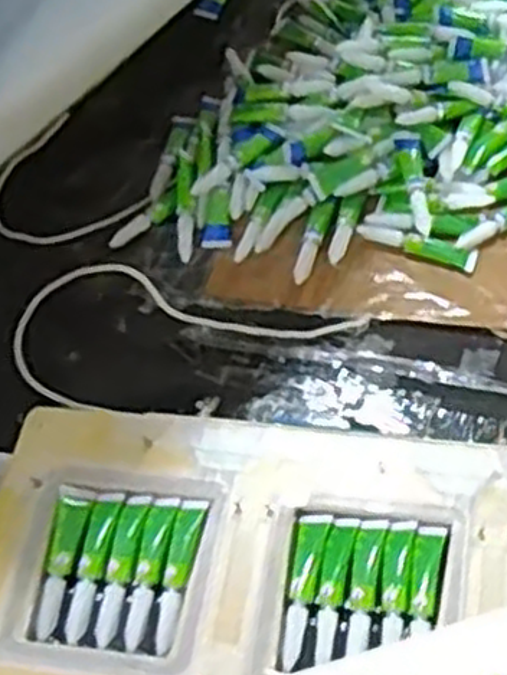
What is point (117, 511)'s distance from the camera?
55.9cm

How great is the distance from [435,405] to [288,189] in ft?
0.612

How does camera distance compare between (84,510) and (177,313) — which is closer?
(84,510)

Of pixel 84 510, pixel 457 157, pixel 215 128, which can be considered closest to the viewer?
pixel 84 510

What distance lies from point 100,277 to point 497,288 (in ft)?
0.874

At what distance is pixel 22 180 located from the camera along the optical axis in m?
0.724

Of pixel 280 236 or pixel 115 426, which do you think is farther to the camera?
pixel 280 236

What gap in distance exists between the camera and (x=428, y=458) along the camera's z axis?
0.534 metres

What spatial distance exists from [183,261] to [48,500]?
0.191 metres

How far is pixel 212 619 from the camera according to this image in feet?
1.693

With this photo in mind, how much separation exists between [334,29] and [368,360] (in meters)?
0.280

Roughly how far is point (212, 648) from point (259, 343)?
201mm

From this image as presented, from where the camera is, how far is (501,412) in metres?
0.581

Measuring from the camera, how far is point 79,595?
1.770ft

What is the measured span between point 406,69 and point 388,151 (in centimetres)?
7.2

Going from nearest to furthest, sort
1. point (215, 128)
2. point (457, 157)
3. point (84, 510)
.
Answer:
1. point (84, 510)
2. point (457, 157)
3. point (215, 128)

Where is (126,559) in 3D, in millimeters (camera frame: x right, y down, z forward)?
(-68, 121, 545)

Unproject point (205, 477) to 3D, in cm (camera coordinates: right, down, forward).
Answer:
(-2.6, 8.0, 56.1)

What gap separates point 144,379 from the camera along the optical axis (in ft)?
2.100

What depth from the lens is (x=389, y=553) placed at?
51.8 cm

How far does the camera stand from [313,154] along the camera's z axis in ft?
2.165

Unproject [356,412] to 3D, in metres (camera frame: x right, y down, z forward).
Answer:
(0.065, 0.046, 0.594)

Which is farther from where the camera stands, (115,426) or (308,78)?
(308,78)
